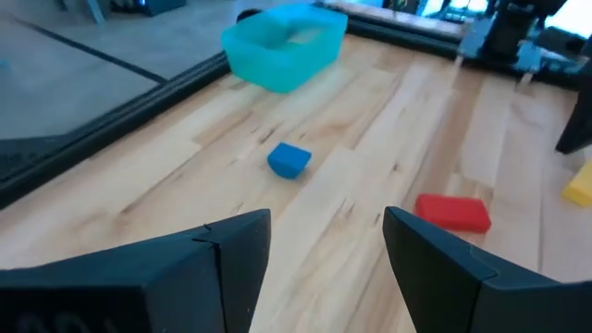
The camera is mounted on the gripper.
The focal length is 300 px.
In a pixel editor, which arrow, right or left, would you hold to drag a marker placed on the blue cube at (289, 158) over to the short yellow block at (576, 192)?
right
Which way in the image would the short yellow block at (576, 192) need to slide to cover the blue cube at (289, 158), left or right?
left
